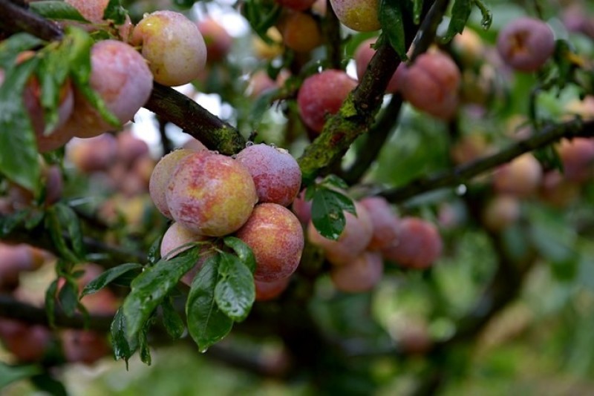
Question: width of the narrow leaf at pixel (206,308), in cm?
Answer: About 1.9 cm.

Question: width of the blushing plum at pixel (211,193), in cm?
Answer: About 3.9 cm.

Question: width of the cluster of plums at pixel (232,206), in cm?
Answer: About 7.0 cm.

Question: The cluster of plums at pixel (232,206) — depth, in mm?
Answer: About 485 mm.

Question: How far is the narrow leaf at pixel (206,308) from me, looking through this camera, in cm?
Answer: About 48.4 cm.

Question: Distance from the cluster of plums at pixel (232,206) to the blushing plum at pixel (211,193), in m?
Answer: About 0.012 m.

